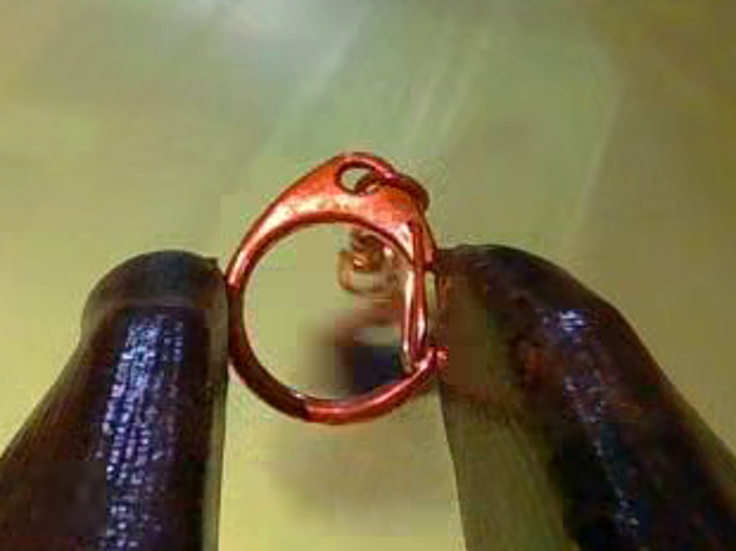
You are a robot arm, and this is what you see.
Work out how far the spot at pixel (727, 41) is from the camera's viewpoint. (in cm) Answer in a sentence.
Answer:
In camera coordinates, the spot at pixel (727, 41) has a depth of 41.6 cm.
Could you estimate how far the spot at pixel (658, 8) is from the camera in cm? Answer in a sentence.
Answer:
The range from the camera to the spot at pixel (658, 8) is 43.4 cm.
How far does the spot at pixel (72, 96) lie from the point of view of this shot in cm? Answer in a sentence.
Answer:
Looking through the camera, the spot at pixel (72, 96) is about 39.8 cm away.
